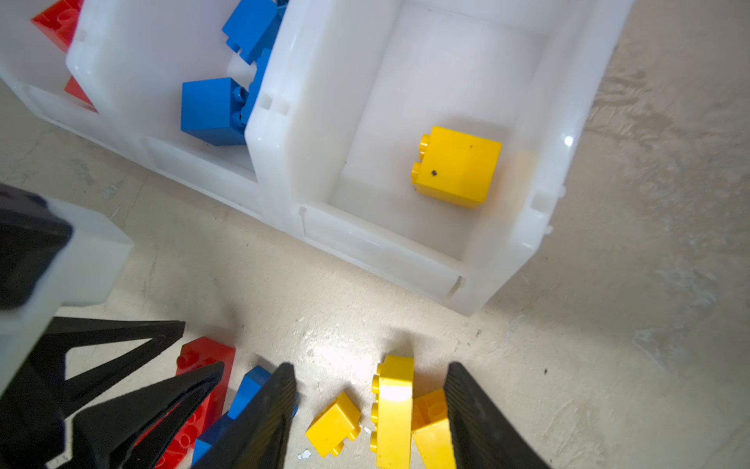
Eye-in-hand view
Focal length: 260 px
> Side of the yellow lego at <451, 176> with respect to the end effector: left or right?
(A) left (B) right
B
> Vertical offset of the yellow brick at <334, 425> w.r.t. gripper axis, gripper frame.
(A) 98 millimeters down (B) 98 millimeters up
A
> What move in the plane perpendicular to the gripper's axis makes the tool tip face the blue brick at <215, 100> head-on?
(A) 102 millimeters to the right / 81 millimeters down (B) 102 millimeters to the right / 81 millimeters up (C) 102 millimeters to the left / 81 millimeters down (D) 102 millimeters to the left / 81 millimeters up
D
